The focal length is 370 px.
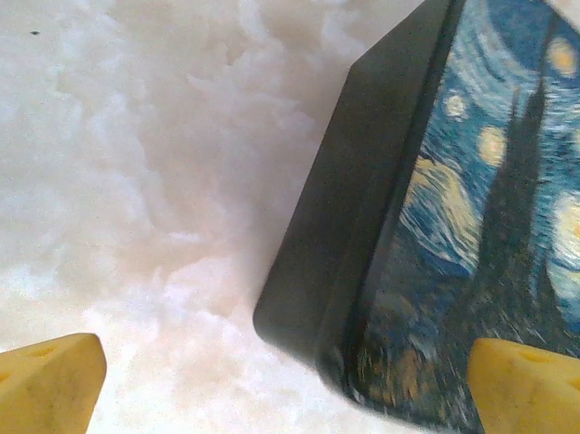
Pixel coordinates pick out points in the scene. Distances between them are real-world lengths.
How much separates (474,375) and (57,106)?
18.3 centimetres

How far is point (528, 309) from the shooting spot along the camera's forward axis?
0.133m

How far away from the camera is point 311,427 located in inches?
7.28

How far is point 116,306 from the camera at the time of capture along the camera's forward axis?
0.514 feet

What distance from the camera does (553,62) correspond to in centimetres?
15.5

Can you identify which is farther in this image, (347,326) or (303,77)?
(303,77)

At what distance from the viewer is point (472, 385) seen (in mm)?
89

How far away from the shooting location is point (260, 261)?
0.605 ft

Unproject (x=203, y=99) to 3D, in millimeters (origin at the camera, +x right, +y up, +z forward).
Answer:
(-43, 58, 182)

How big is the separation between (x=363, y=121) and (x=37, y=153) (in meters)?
0.141

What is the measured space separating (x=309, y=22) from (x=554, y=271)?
176 millimetres

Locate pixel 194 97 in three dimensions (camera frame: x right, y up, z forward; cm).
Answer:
(-4.7, 5.9, 18.1)

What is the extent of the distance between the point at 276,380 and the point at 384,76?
154mm

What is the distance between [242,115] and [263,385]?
0.447 ft

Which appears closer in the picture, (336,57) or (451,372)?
(451,372)

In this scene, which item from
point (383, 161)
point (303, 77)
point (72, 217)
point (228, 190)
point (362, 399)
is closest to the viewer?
point (362, 399)

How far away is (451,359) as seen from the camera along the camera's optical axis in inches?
4.59

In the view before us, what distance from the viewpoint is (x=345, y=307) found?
0.362ft

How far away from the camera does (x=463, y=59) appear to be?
0.134m

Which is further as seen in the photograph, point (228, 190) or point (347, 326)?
point (228, 190)

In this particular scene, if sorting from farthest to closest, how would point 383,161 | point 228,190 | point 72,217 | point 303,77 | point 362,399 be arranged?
1. point 303,77
2. point 228,190
3. point 72,217
4. point 383,161
5. point 362,399

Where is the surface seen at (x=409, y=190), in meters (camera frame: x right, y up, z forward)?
(0.038, 0.008, 0.117)

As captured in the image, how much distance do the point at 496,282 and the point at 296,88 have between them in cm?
13.9
